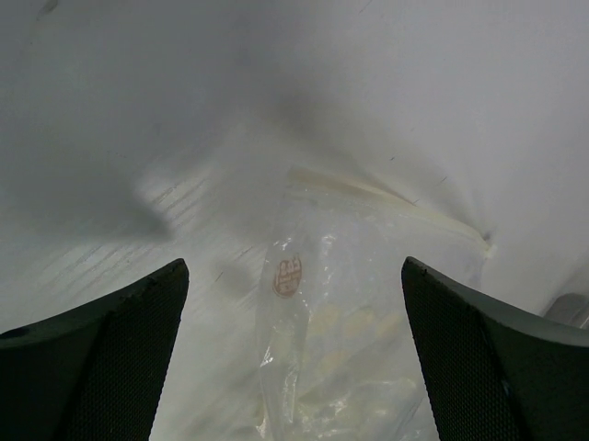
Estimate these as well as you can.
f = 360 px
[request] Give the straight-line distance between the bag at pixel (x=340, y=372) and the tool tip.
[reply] 19 cm
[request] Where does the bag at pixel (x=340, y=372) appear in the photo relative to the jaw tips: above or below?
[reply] below
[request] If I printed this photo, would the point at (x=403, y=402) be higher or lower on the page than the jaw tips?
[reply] lower
